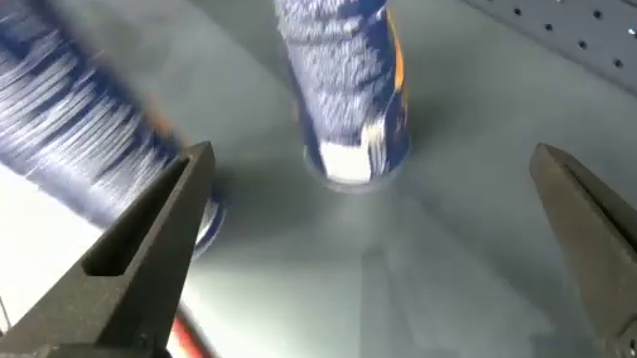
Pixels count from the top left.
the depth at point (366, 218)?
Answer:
Looks like 23.2 cm.
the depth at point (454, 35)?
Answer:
Looks like 29.2 cm.
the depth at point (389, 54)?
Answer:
Looks like 15.4 cm.
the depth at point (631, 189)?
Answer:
Looks like 22.0 cm.
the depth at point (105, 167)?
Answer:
Looks like 15.0 cm.
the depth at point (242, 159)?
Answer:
Looks like 26.3 cm.
